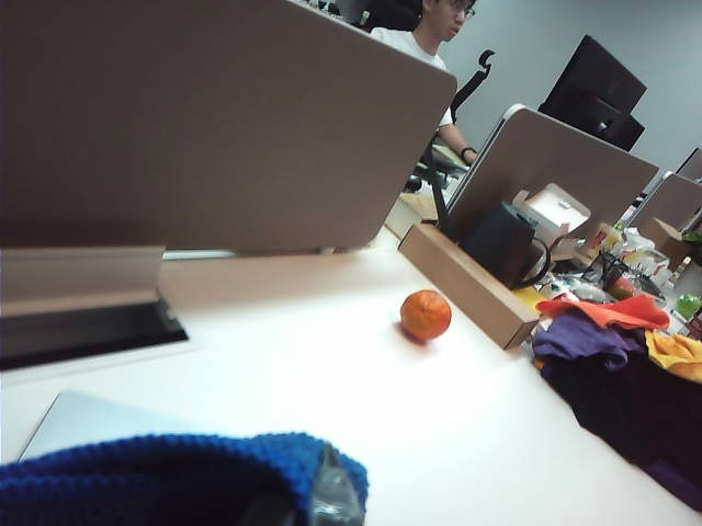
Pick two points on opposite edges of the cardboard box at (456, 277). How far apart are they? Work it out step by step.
True size: about 30.3 cm
Endpoints: (407, 235), (527, 336)
Apparent size = sqrt((527 - 407)^2 + (336 - 235)^2) = 157 px
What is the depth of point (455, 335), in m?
0.83
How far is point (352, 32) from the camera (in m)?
0.57
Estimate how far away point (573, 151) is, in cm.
117.7
